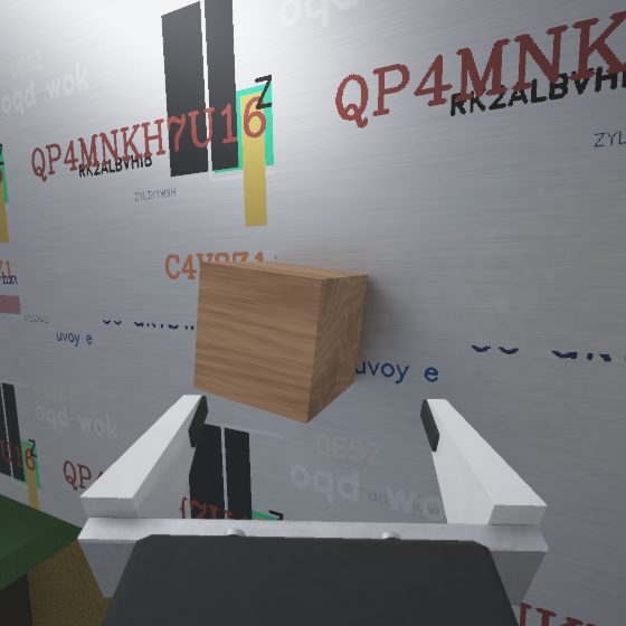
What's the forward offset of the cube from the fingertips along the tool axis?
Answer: About 2.9cm
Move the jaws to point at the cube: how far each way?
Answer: Left 1.6cm and up 1.3cm
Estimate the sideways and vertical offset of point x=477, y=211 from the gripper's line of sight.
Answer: Right 7.5cm and up 5.4cm
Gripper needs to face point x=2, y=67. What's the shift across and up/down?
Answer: Left 25.4cm and up 12.6cm
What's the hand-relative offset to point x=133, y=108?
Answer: Left 12.3cm, up 9.6cm and forward 18.1cm
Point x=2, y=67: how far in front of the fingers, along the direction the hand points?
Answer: About 25.5cm
